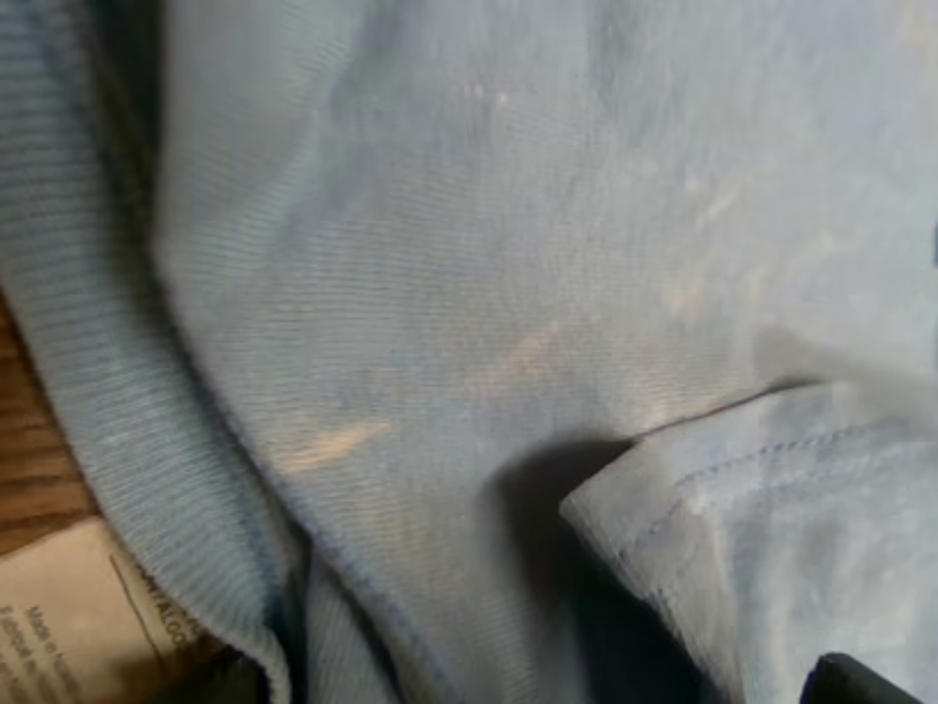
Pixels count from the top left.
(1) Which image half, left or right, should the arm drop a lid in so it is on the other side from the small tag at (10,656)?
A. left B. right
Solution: B
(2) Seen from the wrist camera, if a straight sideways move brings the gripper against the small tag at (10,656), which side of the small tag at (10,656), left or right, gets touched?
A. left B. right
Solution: B
